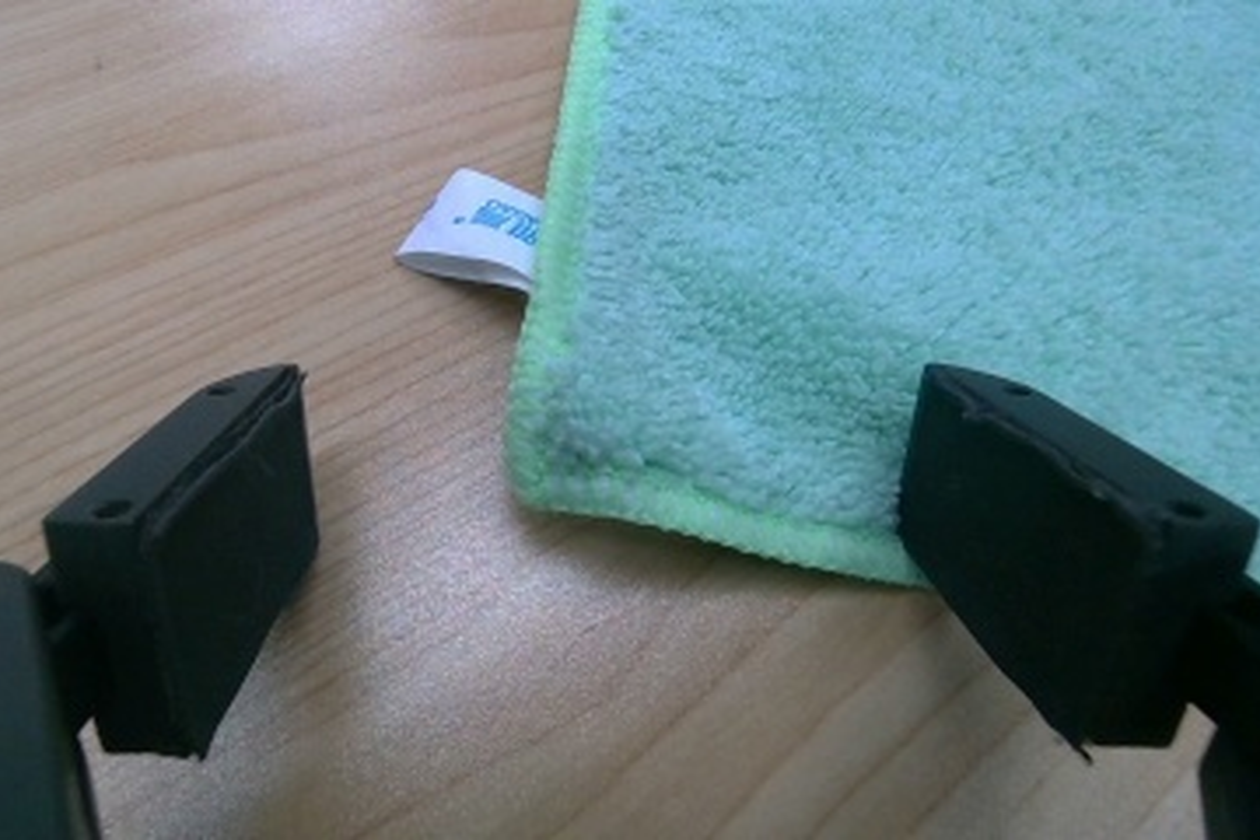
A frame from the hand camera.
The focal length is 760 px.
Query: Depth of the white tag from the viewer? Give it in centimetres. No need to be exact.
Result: 11
